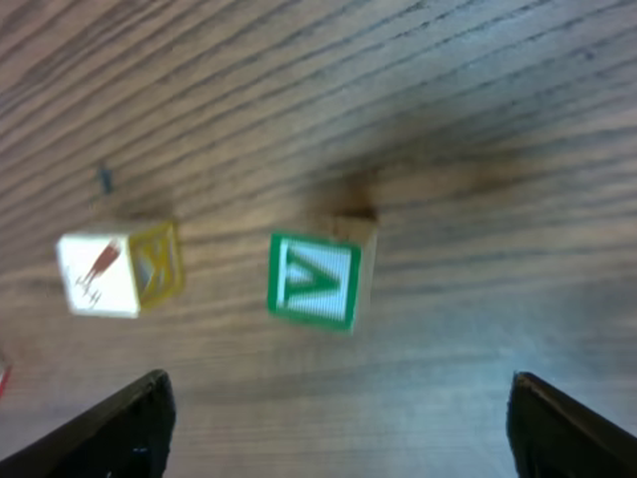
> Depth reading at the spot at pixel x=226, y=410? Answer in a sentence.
The distance from the camera to the spot at pixel x=226, y=410 is 198 mm.
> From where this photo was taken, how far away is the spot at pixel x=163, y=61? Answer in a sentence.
The spot at pixel x=163, y=61 has a depth from the camera of 166 mm.
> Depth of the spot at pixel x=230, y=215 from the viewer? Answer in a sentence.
By my estimate, the spot at pixel x=230, y=215 is 173 mm from the camera.
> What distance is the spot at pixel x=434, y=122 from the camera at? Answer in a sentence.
The camera sees the spot at pixel x=434, y=122 at a depth of 142 mm.
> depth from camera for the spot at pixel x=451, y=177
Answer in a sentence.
Measured from the camera, the spot at pixel x=451, y=177 is 145 mm away.
